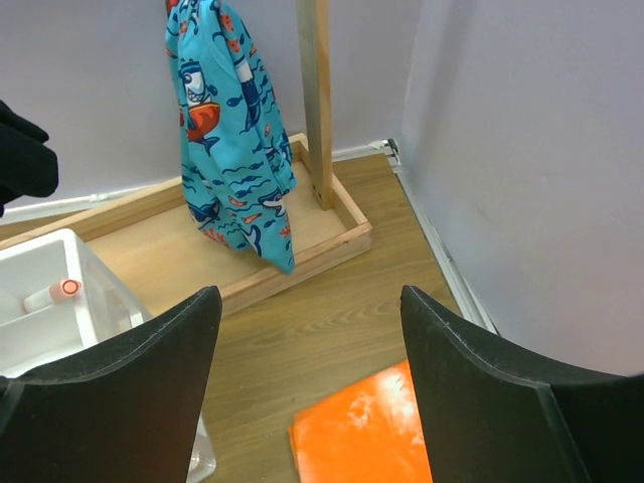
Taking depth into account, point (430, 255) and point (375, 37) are 0.337 m apart.
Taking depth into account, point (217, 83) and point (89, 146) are 0.392 m apart.
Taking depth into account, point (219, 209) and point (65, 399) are 0.449 m apart.
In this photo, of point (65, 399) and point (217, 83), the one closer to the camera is point (65, 399).
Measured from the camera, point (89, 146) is 0.615 m away.
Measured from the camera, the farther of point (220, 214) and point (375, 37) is point (375, 37).
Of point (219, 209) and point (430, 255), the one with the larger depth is point (430, 255).
